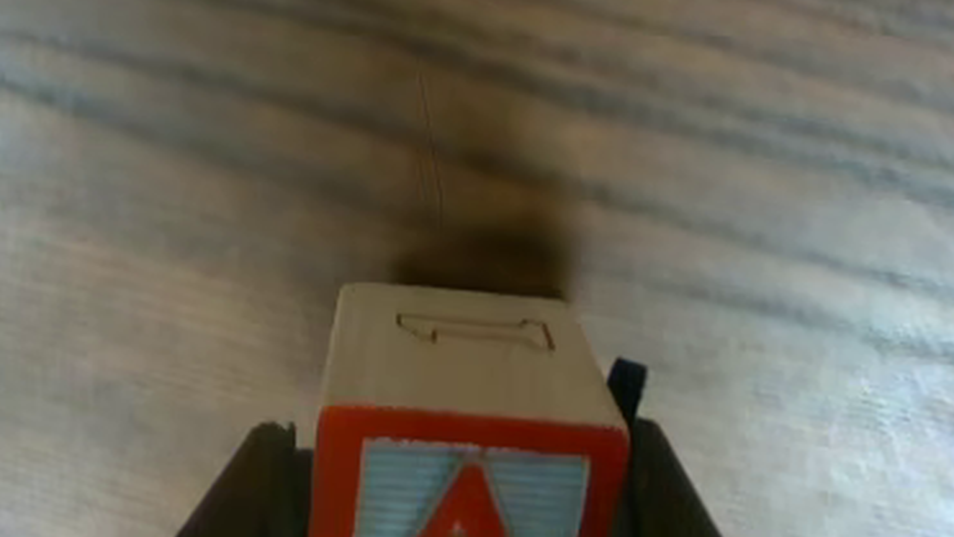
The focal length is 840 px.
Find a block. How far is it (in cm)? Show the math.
Pixel: (471, 440)
Opposite edges: (317, 455), (622, 480)
Size in the image = √((622 - 317)² + (480 - 455)²) = 306 px
Physical size ≈ 2.8 cm
Distance from the camera = focal length · physical size / size in the image = 840 · 2.8 / 306 = 7.7 cm
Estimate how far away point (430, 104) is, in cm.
10.0
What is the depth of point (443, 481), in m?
0.08
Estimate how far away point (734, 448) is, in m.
0.11
